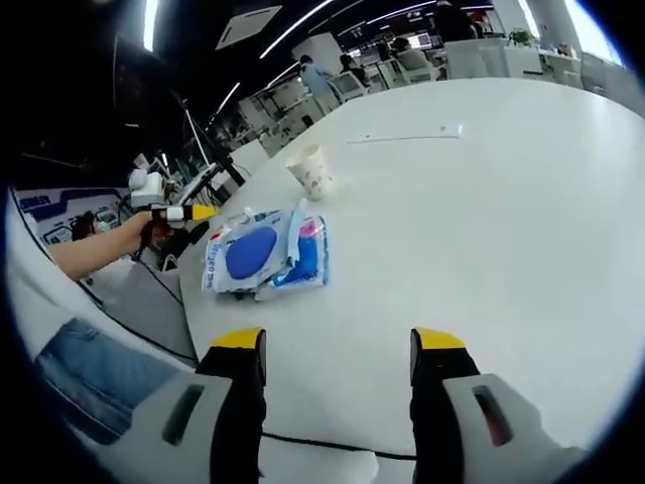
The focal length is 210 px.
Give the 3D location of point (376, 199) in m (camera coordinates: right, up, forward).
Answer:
(0.063, 0.054, 0.304)

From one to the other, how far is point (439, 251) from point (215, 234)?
40.0 cm

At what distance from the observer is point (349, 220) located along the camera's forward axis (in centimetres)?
30.2

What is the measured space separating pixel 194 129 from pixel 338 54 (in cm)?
574.7

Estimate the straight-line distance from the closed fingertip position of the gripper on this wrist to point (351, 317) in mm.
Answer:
74

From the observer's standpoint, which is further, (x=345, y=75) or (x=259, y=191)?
(x=345, y=75)

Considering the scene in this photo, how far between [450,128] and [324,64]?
580.2 cm

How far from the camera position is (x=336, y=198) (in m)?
0.360

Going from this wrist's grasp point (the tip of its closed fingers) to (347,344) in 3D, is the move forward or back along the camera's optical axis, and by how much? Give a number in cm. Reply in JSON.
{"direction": "forward", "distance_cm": 5.1}

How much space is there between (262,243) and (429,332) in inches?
9.74

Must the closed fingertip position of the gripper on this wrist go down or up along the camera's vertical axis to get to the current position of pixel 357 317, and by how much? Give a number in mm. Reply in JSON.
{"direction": "down", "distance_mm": 23}

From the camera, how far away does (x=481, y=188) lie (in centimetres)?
21.6

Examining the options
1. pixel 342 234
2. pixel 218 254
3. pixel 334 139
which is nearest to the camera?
pixel 342 234

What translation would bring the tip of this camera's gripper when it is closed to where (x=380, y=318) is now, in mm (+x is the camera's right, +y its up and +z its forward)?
(32, -20, 54)

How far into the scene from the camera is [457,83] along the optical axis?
550 mm

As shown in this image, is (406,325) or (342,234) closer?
(406,325)

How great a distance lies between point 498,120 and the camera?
286mm

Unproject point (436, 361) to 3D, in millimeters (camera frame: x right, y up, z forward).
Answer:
(42, -51, 68)

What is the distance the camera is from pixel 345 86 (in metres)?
2.428

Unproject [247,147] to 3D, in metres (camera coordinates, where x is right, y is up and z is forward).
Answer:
(-0.930, 0.961, 2.046)

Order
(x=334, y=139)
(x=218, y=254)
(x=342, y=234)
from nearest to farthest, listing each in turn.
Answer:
(x=342, y=234) → (x=218, y=254) → (x=334, y=139)

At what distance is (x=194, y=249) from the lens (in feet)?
1.976

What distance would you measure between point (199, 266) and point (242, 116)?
555.0 centimetres

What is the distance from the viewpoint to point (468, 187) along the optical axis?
22.9 centimetres

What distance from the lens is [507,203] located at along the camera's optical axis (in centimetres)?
18.2

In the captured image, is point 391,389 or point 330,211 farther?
point 330,211

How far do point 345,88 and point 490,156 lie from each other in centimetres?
295.3
